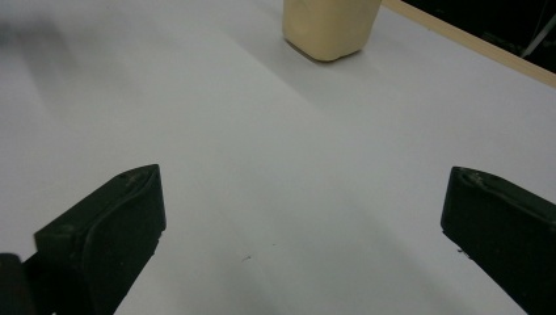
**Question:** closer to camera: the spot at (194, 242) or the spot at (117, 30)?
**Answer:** spot at (194, 242)

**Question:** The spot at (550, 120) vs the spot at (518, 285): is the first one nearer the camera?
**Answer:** no

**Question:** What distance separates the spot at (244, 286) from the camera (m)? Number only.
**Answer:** 0.163

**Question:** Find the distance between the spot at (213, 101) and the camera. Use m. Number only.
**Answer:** 0.266

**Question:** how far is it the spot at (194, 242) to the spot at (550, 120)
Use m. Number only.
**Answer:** 0.345

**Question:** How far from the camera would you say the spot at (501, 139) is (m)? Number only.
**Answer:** 0.255

